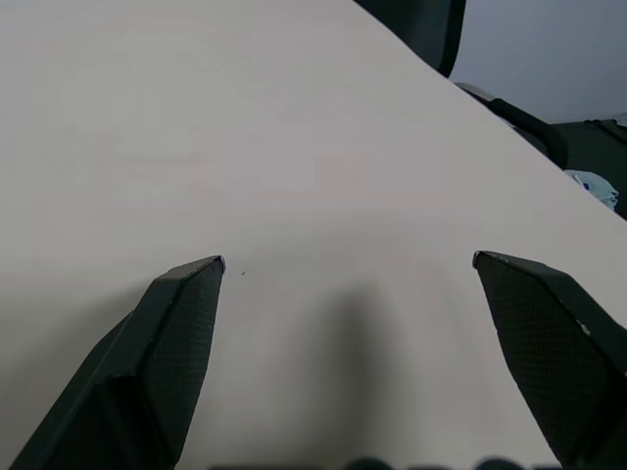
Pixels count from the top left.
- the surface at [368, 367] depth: 11.3 centimetres
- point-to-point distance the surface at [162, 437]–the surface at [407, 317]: 8.5 centimetres
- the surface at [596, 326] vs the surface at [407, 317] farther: the surface at [407, 317]
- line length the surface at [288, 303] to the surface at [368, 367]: 3.1 centimetres
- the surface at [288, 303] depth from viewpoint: 12.1 centimetres
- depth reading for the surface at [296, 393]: 10.3 centimetres
